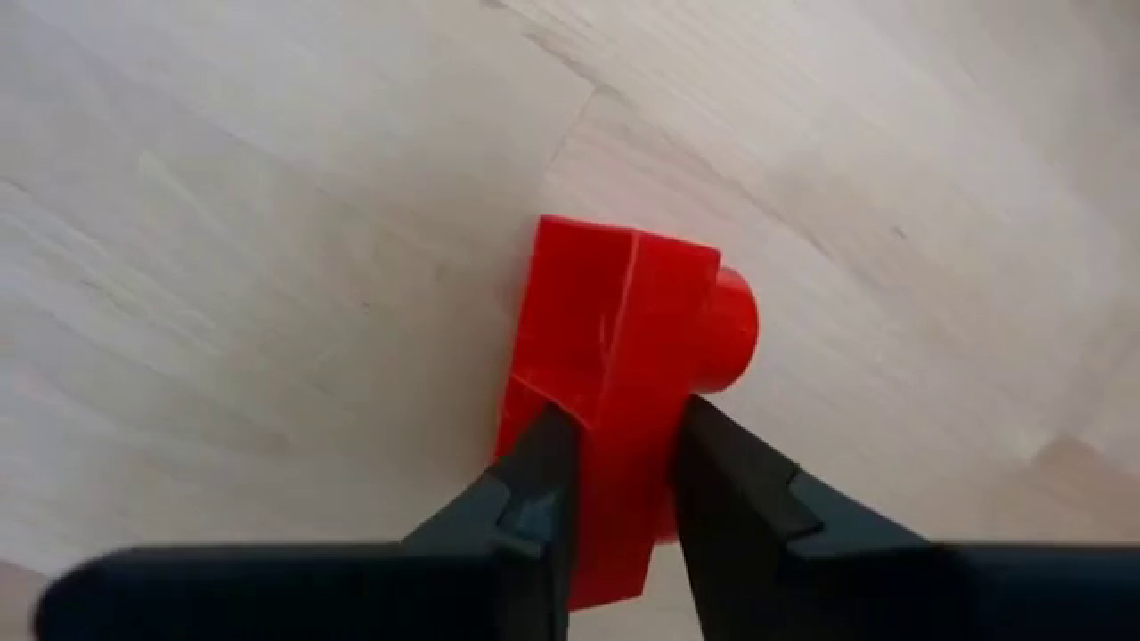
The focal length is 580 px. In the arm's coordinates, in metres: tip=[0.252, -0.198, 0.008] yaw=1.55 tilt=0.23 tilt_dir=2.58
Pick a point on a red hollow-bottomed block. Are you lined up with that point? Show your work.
Red hollow-bottomed block: pixel (638, 317)
Where the gripper would land: (613, 419)
Error right in the picture: about 0.001 m
Error up in the picture: about 0.022 m
Picture right, in the arm's axes = (cos(yaw), sin(yaw)) = (cos(1.55), sin(1.55)) = (0.021, 1.000)
Picture up, in the arm's axes = (-sin(yaw), cos(yaw)) = (-1.000, 0.021)
Move = error right * picture right + error up * picture up = 0.001 * (0.021, 1.000) + 0.022 * (-1.000, 0.021) = (-0.022, 0.001) m
Target = tip + move = (0.252, -0.198) + (-0.022, 0.001) = (0.230, -0.197) m
Length of the move = sqrt((-0.022)^2 + 0.001^2) = 0.022 m
Lined up (within 0.02 m)? 0.022 >= 0.02, so no
